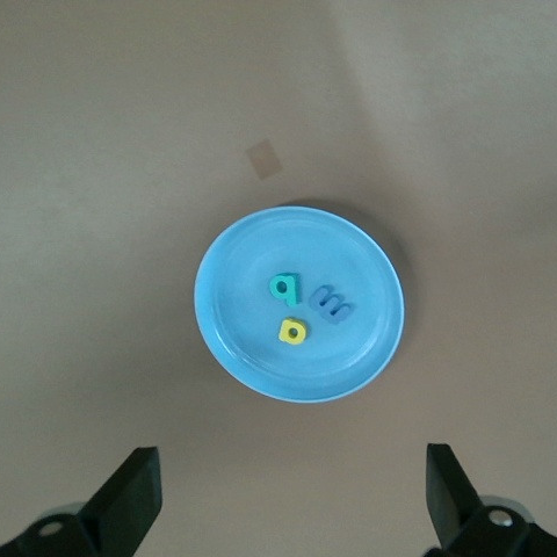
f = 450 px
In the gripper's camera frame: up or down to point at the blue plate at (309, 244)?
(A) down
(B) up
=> (B)
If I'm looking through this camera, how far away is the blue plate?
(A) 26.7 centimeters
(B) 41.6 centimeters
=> (B)
